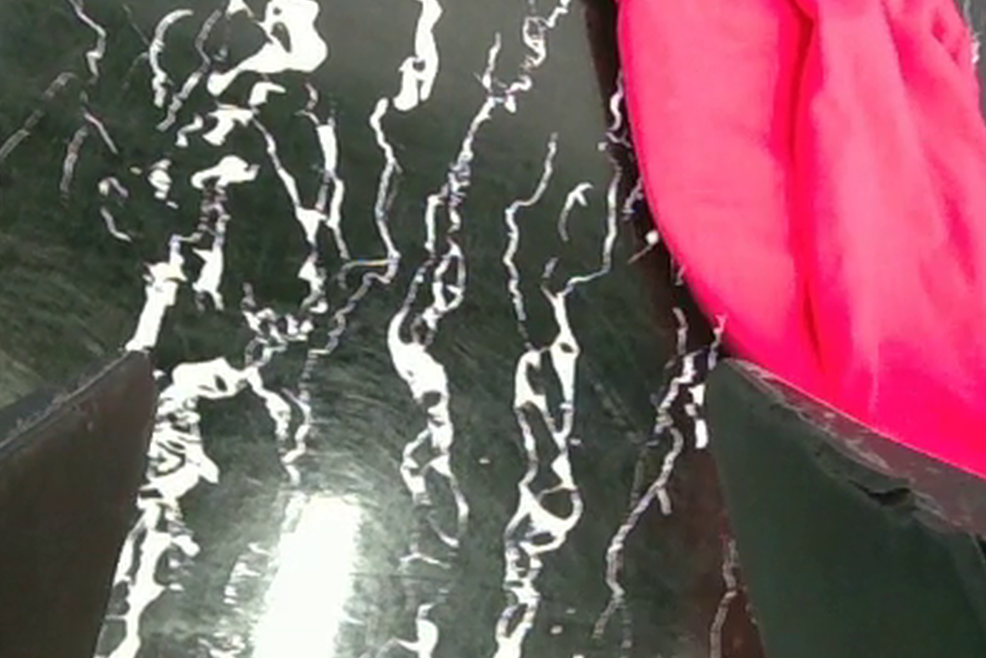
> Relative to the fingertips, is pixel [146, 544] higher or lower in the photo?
lower
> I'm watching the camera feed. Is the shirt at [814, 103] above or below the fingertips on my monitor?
above
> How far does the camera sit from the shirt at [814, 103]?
42.9 centimetres
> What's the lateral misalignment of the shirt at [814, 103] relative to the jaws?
right by 16.5 centimetres
